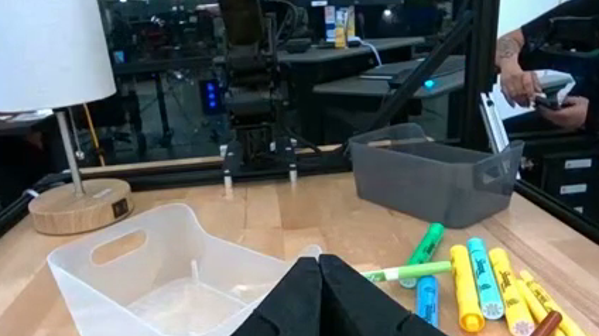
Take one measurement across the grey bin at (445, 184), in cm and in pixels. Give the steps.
Physical span ≈ 20.3 cm
Edges: (354, 162), (513, 189)
Apparent span = sqrt((513 - 354)^2 + (189 - 162)^2) = 161 px
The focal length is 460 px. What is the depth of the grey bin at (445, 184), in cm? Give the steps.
Distance = focal length * physical span / apparent span = 460 * 20.3 / 161 = 58.0 cm
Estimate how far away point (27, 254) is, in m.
0.56
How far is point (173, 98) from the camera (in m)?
3.30
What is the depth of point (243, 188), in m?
0.74
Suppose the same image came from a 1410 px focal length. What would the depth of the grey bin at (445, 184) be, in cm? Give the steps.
Distance = focal length * physical span / apparent span = 1410 * 20.3 / 161 = 177.8 cm
